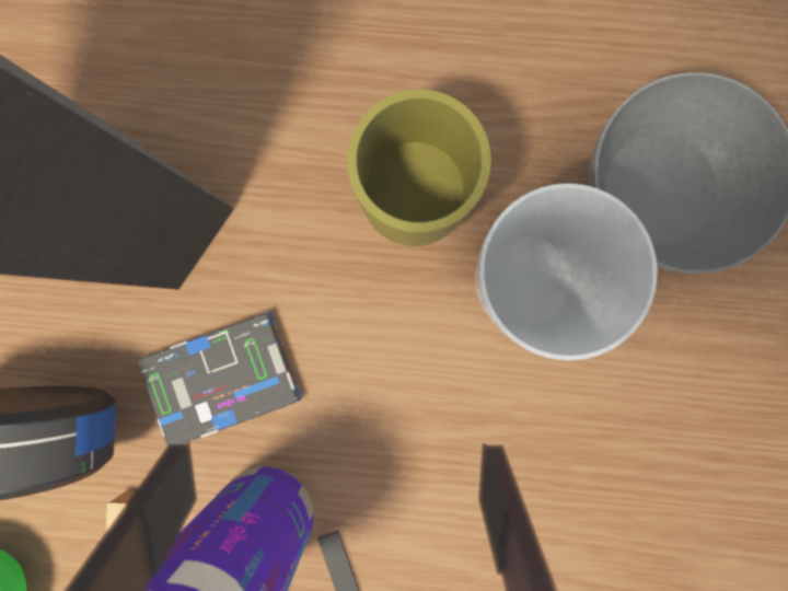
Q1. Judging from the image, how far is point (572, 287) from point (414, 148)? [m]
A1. 0.114

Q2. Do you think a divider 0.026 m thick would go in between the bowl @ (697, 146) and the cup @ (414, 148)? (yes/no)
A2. Yes

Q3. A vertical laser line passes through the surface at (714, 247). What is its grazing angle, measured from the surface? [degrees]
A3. 36

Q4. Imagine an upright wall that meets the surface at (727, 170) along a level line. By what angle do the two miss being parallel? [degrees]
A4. 47

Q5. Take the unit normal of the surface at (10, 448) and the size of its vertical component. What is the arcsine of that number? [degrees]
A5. 53

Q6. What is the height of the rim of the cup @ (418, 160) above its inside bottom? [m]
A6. 0.055

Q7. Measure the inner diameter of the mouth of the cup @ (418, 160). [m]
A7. 0.054

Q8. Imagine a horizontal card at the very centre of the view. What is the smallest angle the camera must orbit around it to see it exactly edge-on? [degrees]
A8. 88

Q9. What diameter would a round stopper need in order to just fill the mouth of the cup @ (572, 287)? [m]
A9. 0.068

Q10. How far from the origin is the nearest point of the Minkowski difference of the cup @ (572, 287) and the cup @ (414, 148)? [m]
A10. 0.012

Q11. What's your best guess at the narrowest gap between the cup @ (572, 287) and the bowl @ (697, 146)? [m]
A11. 0.009

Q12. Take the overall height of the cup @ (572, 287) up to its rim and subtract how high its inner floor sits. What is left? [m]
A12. 0.071

